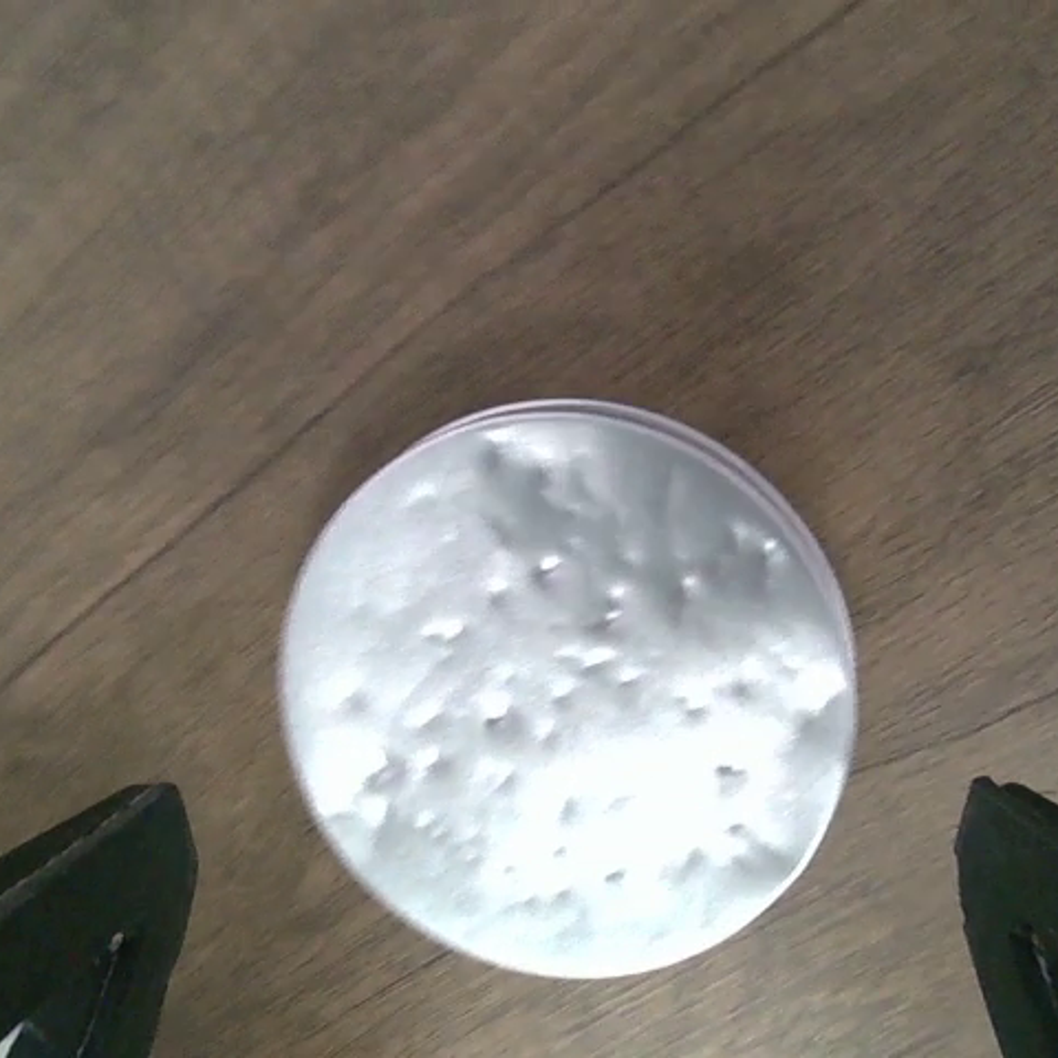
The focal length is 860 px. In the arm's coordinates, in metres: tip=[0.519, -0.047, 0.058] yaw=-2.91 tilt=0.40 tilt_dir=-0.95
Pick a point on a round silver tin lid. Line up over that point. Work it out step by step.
Round silver tin lid: pixel (569, 673)
Where the gripper would land: (603, 755)
Gap right in the picture ≈ -0.005 m
Gap up in the picture ≈ 0.011 m
Picture right, in the arm's axes = (cos(yaw), sin(yaw)) = (cos(-2.91), sin(-2.91)) = (-0.973, -0.230)
Picture up, in the arm's axes = (-sin(yaw), cos(yaw)) = (0.230, -0.973)
Move = gap right · picture right + gap up · picture up = -0.005 · (-0.973, -0.230) + 0.011 · (0.230, -0.973) = (0.007, -0.010) m
Target = tip + move = (0.519, -0.047) + (0.007, -0.010) = (0.526, -0.057) m
Distance to move = √(0.007² + (-0.010)²) = 0.012 m
Lined up to begin with (within 0.02 m)? 0.012 < 0.02, so yes
